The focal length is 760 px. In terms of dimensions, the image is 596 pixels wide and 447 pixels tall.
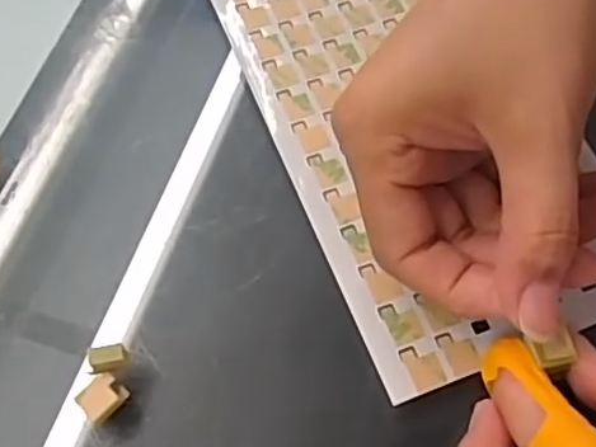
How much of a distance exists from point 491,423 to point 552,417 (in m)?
0.020

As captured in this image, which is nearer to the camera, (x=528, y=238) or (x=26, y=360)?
(x=528, y=238)

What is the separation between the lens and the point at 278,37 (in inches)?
11.07

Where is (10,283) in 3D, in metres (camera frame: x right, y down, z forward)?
(-0.378, 0.079, 0.987)

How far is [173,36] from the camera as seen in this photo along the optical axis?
3.125 ft

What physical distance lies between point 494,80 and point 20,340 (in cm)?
93.4

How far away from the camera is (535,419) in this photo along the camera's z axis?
0.629 ft

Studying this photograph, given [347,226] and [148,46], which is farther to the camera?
[148,46]

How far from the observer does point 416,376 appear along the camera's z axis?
0.224 m

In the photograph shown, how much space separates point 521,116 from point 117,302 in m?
0.775

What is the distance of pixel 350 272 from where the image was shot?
238 mm

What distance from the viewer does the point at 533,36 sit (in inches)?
7.43

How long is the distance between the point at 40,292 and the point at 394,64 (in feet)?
2.961

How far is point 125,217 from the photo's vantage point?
3.455ft

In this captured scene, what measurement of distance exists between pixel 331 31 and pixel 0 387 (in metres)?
0.866

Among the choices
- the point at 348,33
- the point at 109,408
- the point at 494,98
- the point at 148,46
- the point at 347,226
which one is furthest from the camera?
the point at 148,46

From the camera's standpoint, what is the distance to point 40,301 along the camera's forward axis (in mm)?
1013

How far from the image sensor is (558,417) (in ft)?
0.622

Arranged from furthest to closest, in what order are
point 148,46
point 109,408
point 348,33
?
point 148,46 → point 348,33 → point 109,408

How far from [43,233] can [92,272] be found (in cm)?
9.0

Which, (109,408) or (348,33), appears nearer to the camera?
(109,408)

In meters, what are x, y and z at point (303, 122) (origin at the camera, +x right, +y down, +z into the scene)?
(0.002, -0.035, 0.265)

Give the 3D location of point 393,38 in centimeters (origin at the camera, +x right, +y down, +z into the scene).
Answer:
(2.6, -5.0, 20.6)
